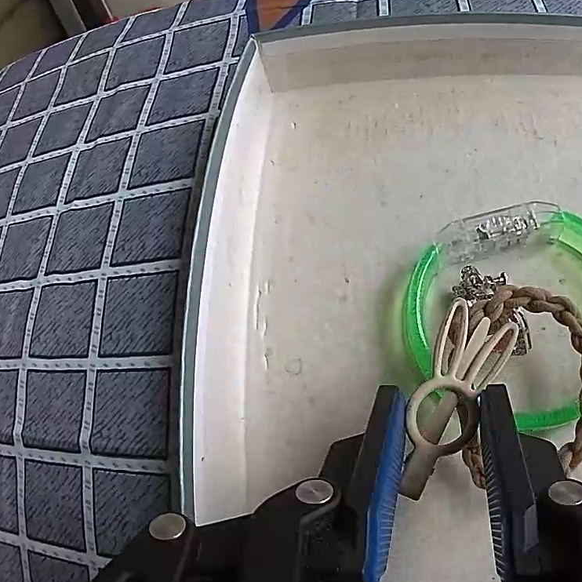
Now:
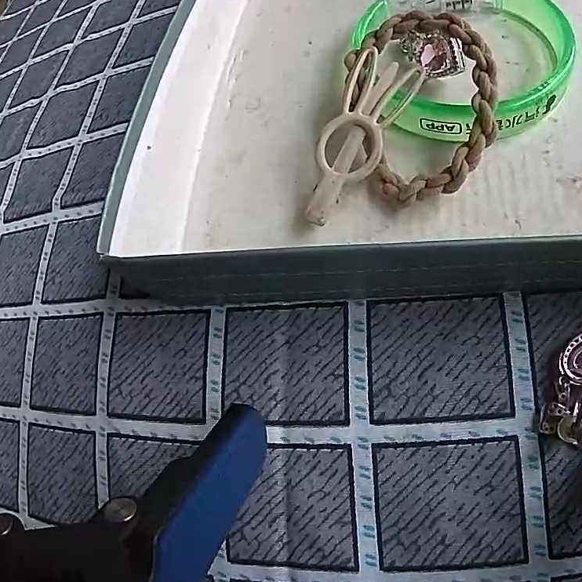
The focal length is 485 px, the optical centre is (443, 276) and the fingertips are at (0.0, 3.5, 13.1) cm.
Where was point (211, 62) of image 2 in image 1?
[236, 299]
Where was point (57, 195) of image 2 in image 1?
[83, 436]
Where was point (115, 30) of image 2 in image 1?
[104, 203]
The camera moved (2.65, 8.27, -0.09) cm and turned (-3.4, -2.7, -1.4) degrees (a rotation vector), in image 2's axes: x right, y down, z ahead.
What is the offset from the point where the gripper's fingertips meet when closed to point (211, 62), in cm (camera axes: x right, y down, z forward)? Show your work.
In image 1: (236, 299)
Lens distortion: too large to triangulate
Depth ≈ 16.2 cm
Right of the camera ≈ -9.1 cm
Down from the camera ≈ -8.4 cm
From the fingertips = (right, down, depth) − fingertips = (-9.1, -8.4, 16.2) − (0.0, 3.5, 13.1) = (-9.1, -11.9, 3.1) cm
Between the fingers? no
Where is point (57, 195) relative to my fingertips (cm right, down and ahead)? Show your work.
In image 1: (83, 436)
Lens distortion: too large to triangulate
Depth ≈ 15.1 cm
Right of the camera ≈ -15.9 cm
Down from the camera ≈ -3.3 cm
From the fingertips = (right, down, depth) − fingertips = (-15.9, -3.3, 15.1) − (0.0, 3.5, 13.1) = (-15.9, -6.8, 2.0) cm
Between the fingers? no
